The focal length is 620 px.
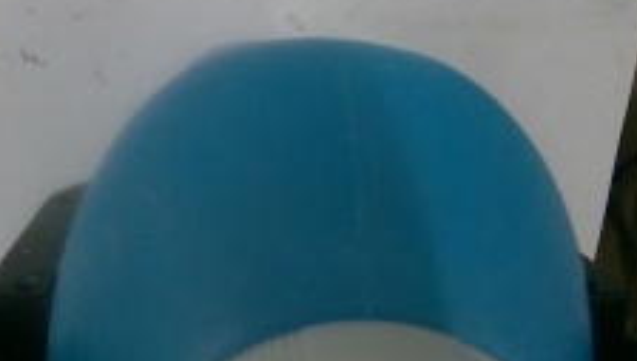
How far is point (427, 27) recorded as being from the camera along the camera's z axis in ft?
0.700

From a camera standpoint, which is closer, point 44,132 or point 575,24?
point 44,132

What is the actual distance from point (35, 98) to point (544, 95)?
6.77 inches

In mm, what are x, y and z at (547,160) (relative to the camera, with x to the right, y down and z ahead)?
(77, -7, 230)

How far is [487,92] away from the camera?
21.7 centimetres

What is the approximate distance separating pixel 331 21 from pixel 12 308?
0.154 metres

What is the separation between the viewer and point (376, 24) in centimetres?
21.0

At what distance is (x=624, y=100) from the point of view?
230mm

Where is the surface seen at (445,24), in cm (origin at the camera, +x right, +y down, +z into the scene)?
(4.1, -5.2, 21.4)

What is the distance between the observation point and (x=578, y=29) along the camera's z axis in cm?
22.3

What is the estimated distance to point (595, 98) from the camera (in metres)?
0.228

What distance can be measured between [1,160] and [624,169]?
339 mm

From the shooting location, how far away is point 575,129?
0.229 meters

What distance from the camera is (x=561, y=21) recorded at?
0.725ft

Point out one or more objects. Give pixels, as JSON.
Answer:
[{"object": "bottle", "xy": [322, 197]}]

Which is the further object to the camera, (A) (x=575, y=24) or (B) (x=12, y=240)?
(A) (x=575, y=24)

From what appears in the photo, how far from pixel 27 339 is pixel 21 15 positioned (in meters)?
0.145
